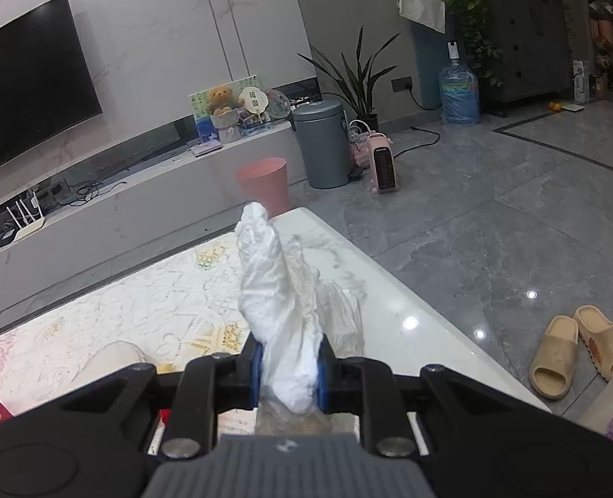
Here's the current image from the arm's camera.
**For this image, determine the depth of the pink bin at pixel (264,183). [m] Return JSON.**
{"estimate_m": 1.44}

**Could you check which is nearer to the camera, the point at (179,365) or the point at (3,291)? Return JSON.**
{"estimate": "point at (179,365)"}

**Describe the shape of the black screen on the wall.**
Flat and rectangular

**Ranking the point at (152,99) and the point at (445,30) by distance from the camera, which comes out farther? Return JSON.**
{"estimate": "point at (445,30)"}

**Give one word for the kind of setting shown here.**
Home

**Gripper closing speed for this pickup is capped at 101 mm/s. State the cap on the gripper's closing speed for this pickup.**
The gripper's closing speed is capped at 101 mm/s.

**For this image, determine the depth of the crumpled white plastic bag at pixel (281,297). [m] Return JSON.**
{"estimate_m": 0.12}

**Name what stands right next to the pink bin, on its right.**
A grey lidded bin

